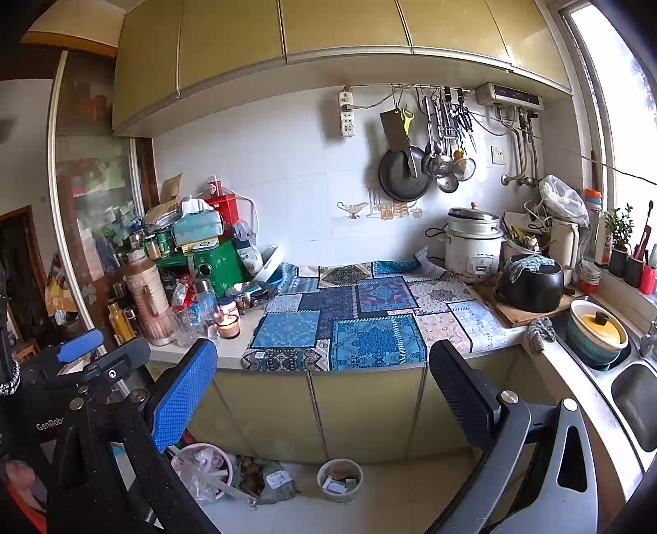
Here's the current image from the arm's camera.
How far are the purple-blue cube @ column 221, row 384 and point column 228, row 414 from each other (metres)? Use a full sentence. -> I can't tell, because I don't see any purple-blue cube.
Less than 0.35 m between the lens and point column 138, row 253? -> no
In this picture, how far from the camera is the bowl @ column 340, row 479 (metres)? Use a full sentence. -> Relative to the camera, the bowl @ column 340, row 479 sits at a depth of 0.775 m.
